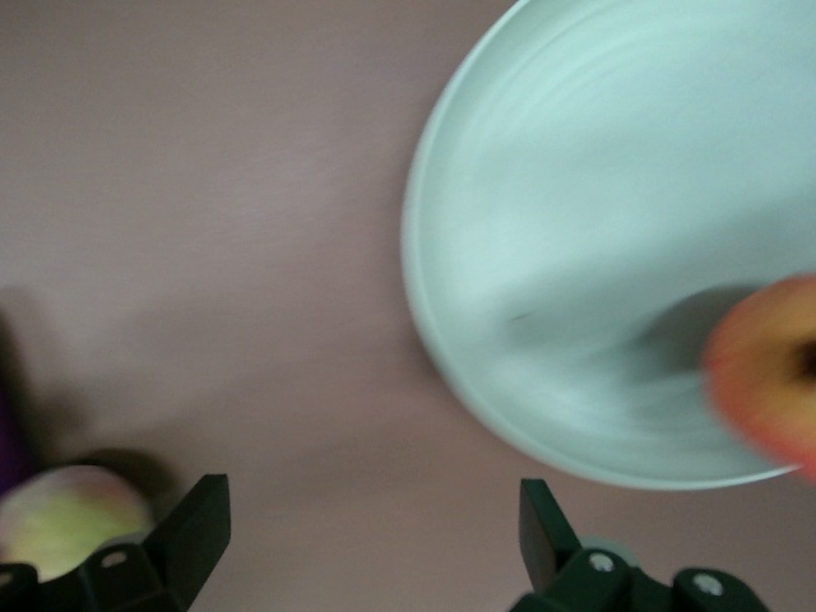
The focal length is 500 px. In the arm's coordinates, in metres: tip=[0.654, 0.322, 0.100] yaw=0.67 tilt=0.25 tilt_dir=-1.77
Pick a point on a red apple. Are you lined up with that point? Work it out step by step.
Red apple: pixel (772, 370)
Where the gripper would land: (426, 368)
Gap right in the image ≈ 0.131 m
Gap up in the image ≈ 0.034 m
Image right, in the arm's axes = (cos(yaw), sin(yaw)) = (cos(0.67), sin(0.67)) = (0.784, 0.621)
Image up, in the arm's axes = (-sin(yaw), cos(yaw)) = (-0.621, 0.784)
Move = gap right * image right + gap up * image up = 0.131 * (0.784, 0.621) + 0.034 * (-0.621, 0.784) = (0.082, 0.108) m
New position = tip + move = (0.654, 0.322) + (0.082, 0.108) = (0.736, 0.430) m
Distance to move = sqrt(0.082^2 + 0.108^2) = 0.136 m
Lined up (within 0.02 m)? 0.136 >= 0.02, so no
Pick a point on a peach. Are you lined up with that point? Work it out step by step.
Peach: pixel (63, 524)
Where the gripper would land: (426, 368)
Gap right in the image ≈ -0.187 m
Gap up in the image ≈ -0.078 m
Image right, in the arm's axes = (cos(yaw), sin(yaw)) = (cos(0.67), sin(0.67)) = (0.784, 0.621)
Image up, in the arm's axes = (-sin(yaw), cos(yaw)) = (-0.621, 0.784)
Move = gap right * image right + gap up * image up = -0.187 * (0.784, 0.621) + (-0.078) * (-0.621, 0.784) = (-0.098, -0.177) m
New position = tip + move = (0.654, 0.322) + (-0.098, -0.177) = (0.556, 0.145) m
Distance to move = sqrt((-0.098)^2 + (-0.177)^2) = 0.202 m
Lined up (within 0.02 m)? 0.202 >= 0.02, so no
